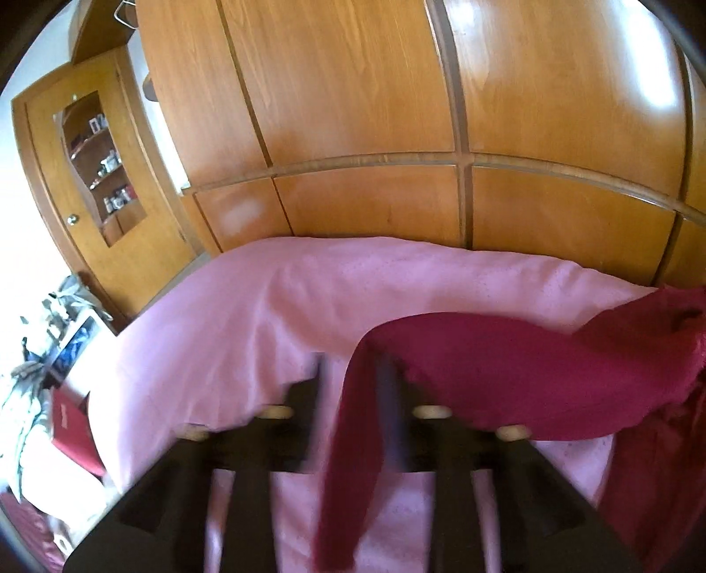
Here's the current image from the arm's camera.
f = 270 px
Operator: Depth of pixel (x=276, y=309) from the viewer in meters? Round it. Tell me briefly.
Robot: 0.33 metres, roughly.
Operator: Depth of the dark red garment at pixel (x=506, y=370) from the viewer in meters? Round it. Tell me briefly.
Robot: 0.16 metres, roughly.
Operator: Depth of the pink bedcover at pixel (x=246, y=309) from the viewer in meters? Round it. Tell me briefly.
Robot: 0.35 metres, roughly.
